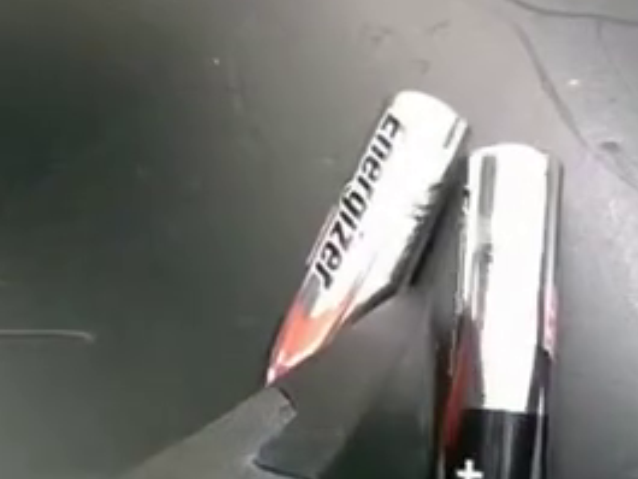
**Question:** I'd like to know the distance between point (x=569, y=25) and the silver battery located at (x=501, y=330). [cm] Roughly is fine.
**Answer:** 5

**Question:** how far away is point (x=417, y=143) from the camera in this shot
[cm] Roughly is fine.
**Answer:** 11

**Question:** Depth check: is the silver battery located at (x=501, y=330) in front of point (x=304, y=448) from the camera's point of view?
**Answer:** no

